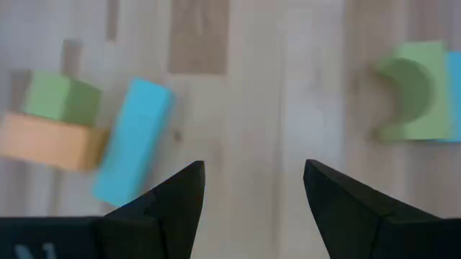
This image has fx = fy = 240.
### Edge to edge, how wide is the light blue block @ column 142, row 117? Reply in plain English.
3.2 cm or so.

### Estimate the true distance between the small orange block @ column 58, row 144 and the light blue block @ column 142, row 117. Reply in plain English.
5.5 cm or so.

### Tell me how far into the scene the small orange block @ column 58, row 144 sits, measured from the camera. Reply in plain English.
Roughly 15.3 cm.

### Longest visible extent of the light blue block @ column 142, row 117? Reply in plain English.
About 8.9 cm.

